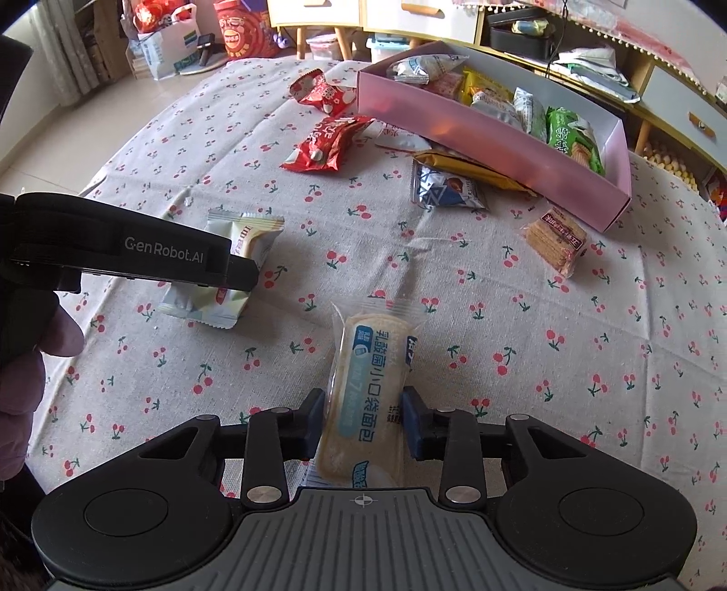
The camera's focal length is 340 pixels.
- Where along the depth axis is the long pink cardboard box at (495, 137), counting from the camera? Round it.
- around 0.22 metres
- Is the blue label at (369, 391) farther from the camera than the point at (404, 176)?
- no
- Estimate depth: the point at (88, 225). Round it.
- around 0.07 metres
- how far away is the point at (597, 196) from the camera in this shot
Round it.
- around 0.21 metres
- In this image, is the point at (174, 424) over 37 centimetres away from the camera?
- no
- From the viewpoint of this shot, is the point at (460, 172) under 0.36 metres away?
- yes
